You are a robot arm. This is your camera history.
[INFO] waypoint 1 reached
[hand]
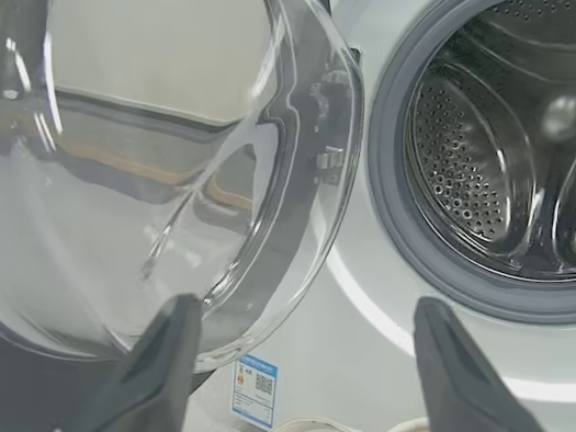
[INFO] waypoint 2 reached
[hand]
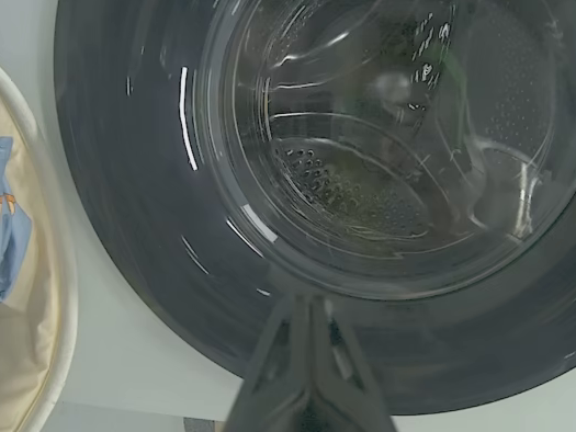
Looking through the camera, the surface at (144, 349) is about 520 mm away.
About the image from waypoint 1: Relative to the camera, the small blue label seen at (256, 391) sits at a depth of 773 mm.
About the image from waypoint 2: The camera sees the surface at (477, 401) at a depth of 441 mm.
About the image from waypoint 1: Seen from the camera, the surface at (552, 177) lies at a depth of 868 mm.
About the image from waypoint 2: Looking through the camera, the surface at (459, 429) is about 500 mm away.
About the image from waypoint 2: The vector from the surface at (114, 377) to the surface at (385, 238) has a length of 304 mm.
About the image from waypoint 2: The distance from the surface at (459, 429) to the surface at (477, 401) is 77 mm.
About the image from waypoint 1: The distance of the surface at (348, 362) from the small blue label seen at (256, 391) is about 178 mm.
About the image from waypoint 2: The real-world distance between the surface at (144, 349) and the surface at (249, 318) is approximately 122 mm.
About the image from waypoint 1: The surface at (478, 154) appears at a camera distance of 944 mm.
